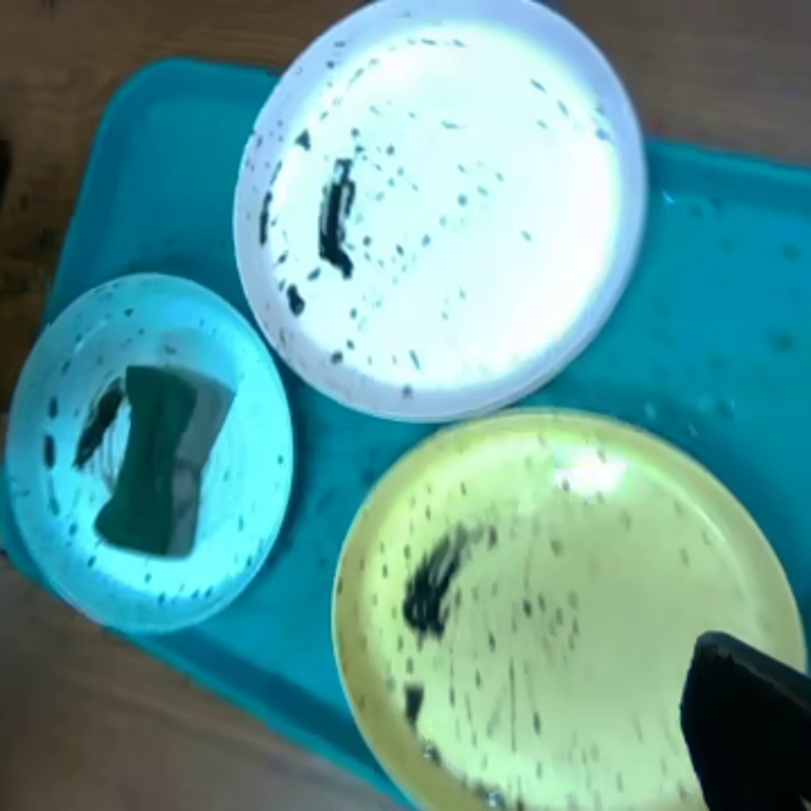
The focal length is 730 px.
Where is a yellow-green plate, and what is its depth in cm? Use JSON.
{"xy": [562, 609], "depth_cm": 31.1}
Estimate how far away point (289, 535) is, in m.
0.368
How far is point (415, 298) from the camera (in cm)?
33.6
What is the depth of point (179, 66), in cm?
39.1
